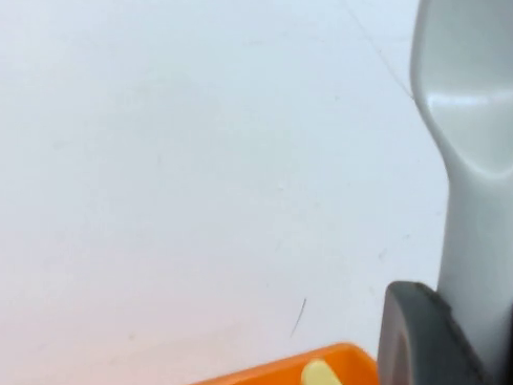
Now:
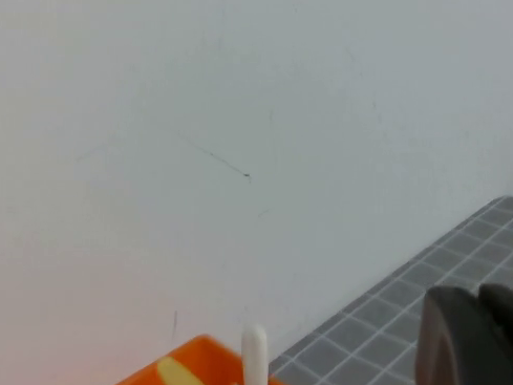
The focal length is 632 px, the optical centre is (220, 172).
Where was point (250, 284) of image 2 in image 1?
hidden
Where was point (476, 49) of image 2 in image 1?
out of view
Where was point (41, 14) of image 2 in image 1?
out of view
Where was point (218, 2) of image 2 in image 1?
out of view
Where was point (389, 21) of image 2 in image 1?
out of view
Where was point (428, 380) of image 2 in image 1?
on the gripper
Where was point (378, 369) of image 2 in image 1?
out of view
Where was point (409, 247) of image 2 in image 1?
out of view
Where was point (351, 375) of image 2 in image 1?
out of view
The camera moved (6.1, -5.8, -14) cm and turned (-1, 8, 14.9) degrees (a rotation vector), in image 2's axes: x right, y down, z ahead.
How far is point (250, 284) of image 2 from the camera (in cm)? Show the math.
In image 1: hidden, so can't triangulate
Estimated depth ≈ 61.5 cm
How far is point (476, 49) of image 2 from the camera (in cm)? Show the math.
In image 1: out of view, so can't triangulate
Estimated depth ≈ 78.1 cm
